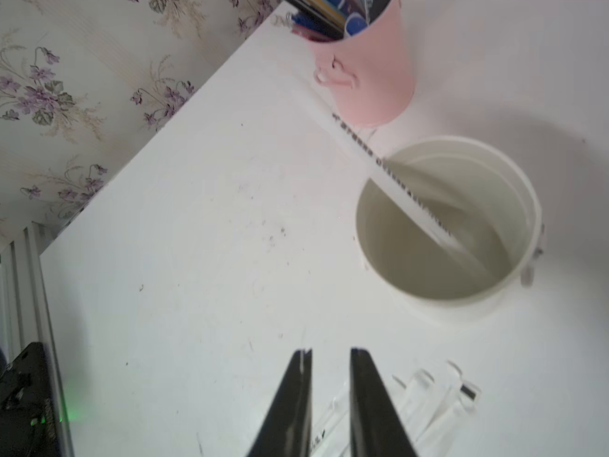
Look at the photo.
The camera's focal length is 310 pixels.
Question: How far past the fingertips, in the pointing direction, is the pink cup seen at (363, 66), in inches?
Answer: 9.1

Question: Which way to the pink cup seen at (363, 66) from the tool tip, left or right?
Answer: right

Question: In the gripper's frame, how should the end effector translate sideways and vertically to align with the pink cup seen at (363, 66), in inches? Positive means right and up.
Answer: [1.3, 2.1]

